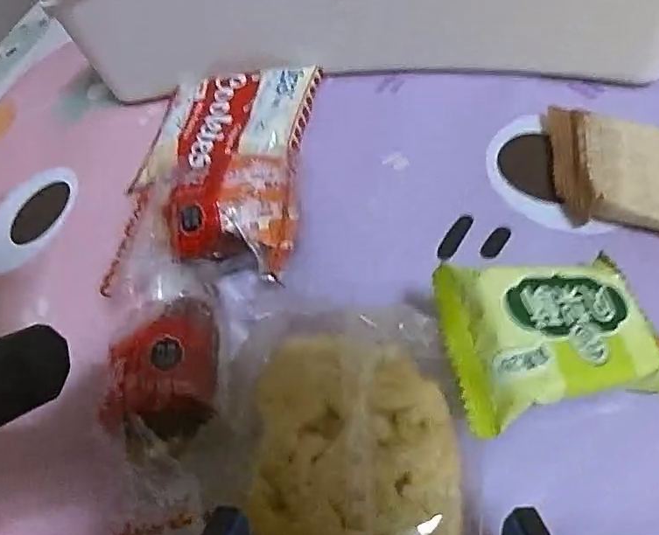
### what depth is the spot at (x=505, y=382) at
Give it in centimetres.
11.7 centimetres

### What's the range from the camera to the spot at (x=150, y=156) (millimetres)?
236 millimetres

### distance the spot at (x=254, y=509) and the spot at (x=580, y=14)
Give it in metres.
0.221 metres

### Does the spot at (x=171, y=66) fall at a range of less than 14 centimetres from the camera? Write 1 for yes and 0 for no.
0

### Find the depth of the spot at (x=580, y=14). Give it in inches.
7.6 inches

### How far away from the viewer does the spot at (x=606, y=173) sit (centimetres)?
17.3 centimetres

